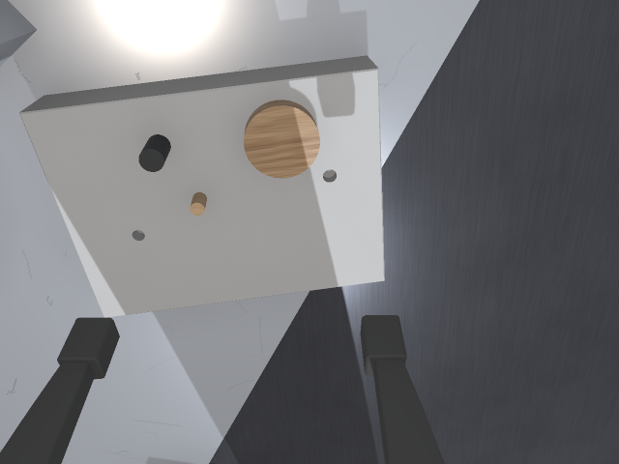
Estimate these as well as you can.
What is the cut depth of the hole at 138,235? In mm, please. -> ~6 mm
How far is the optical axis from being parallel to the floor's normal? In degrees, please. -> ~31 deg
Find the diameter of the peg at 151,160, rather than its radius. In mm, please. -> ~8 mm
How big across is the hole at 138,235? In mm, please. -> ~5 mm
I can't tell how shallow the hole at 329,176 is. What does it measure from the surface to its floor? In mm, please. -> ~4 mm
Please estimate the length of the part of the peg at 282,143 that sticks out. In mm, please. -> ~7 mm
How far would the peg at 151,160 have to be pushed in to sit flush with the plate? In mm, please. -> ~14 mm
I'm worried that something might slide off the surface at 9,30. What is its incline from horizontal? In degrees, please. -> ~90 deg
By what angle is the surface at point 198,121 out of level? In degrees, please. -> ~0 deg
